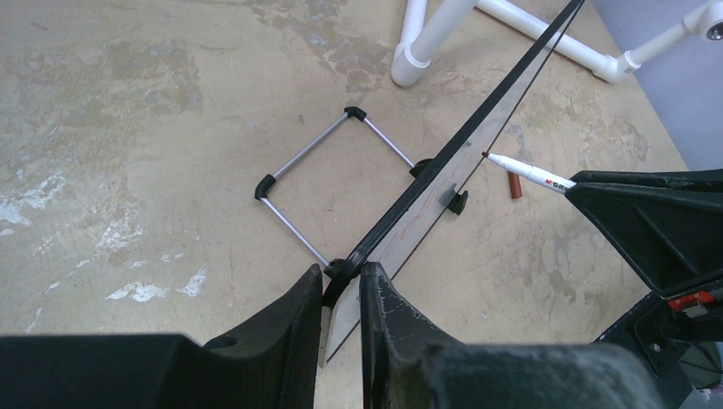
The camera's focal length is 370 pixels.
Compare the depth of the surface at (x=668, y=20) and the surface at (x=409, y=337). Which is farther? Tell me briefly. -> That's the surface at (x=668, y=20).
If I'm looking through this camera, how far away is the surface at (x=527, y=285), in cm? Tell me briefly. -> It's roughly 43.1 cm from the lens.
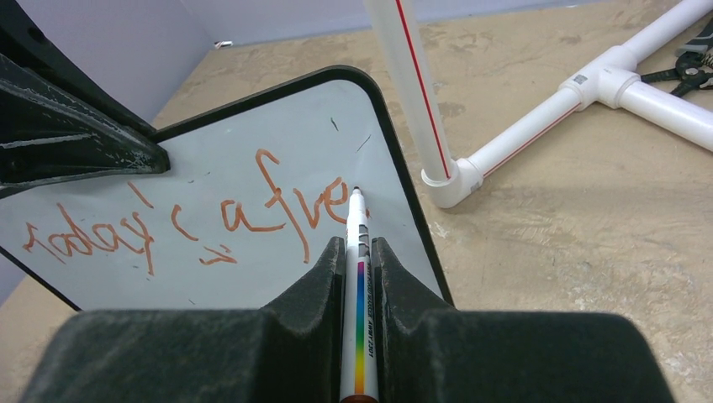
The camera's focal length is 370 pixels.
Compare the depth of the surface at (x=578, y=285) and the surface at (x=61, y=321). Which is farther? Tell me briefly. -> That's the surface at (x=61, y=321).
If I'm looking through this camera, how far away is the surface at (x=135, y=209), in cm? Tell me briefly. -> It's roughly 22.5 cm from the lens.
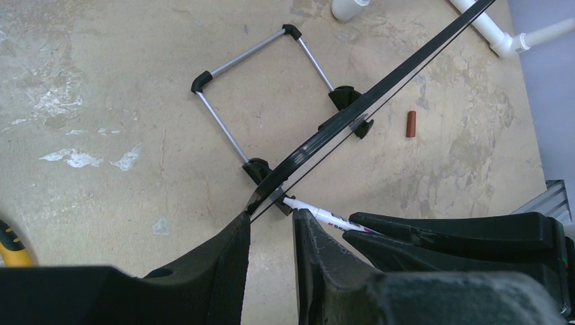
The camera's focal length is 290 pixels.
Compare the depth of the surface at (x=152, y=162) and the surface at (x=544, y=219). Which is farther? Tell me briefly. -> That's the surface at (x=152, y=162).
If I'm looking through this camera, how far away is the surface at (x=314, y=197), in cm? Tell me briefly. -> It's roughly 35.8 cm from the lens.
